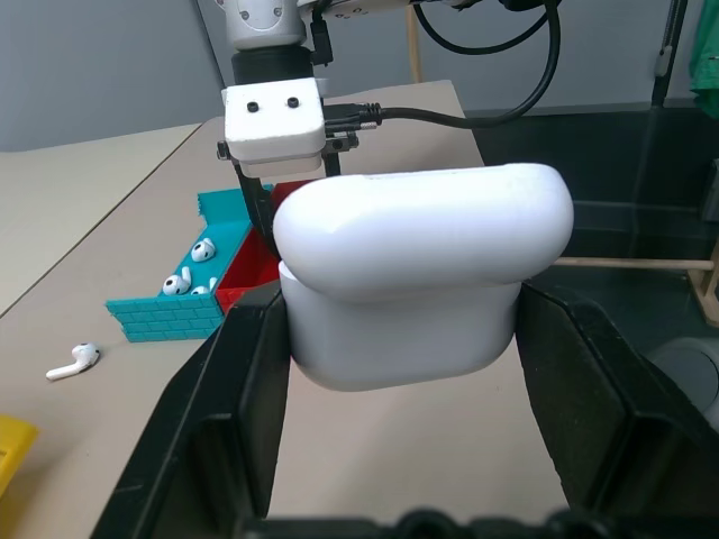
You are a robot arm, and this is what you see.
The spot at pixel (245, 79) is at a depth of 0.261 m.
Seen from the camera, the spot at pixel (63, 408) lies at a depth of 0.247 m.
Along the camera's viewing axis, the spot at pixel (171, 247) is 0.383 m out.
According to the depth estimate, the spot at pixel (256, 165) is 0.225 m from the camera.
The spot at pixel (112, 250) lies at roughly 0.399 m from the camera.
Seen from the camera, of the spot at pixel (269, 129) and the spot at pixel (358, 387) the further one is the spot at pixel (269, 129).
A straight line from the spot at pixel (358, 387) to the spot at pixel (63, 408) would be 0.233 m long.
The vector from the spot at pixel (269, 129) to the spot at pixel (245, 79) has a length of 0.071 m.
